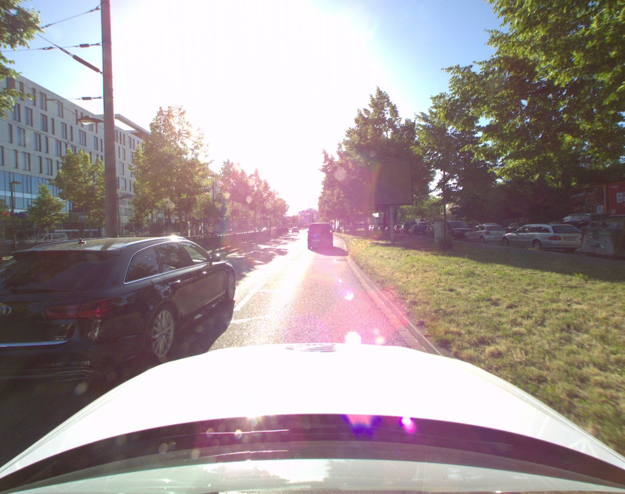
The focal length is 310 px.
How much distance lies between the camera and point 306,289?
7.82 metres

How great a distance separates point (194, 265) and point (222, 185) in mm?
20693

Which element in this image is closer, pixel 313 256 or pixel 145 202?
pixel 313 256

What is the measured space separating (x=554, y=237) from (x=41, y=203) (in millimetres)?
45386

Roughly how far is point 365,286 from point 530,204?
37630mm

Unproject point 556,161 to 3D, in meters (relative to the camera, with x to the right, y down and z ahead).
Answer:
(5.82, -2.02, 7.41)

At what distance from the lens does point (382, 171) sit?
61.6ft

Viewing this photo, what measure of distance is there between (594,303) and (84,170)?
2925 centimetres

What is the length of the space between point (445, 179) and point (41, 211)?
39.3m

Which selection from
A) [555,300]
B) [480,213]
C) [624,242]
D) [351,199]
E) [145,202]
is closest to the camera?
[555,300]

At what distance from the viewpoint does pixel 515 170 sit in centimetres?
763

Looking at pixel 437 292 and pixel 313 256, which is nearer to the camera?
pixel 437 292

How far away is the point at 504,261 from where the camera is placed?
1005cm

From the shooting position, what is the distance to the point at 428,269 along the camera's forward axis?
30.3 ft

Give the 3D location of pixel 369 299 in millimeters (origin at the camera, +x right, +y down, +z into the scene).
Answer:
(1232, 1103, 6849)

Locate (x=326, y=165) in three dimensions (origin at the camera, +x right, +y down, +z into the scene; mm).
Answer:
(1527, -8868, 33553)

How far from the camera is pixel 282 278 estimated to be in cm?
968

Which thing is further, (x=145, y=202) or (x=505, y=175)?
(x=145, y=202)

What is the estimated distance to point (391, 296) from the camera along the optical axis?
6.42m

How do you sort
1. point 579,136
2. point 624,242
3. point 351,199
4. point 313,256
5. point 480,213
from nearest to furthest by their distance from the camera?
point 579,136, point 624,242, point 313,256, point 351,199, point 480,213

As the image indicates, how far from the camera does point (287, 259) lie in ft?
50.0

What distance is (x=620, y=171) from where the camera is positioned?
28405 mm

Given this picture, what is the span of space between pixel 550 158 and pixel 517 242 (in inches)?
511
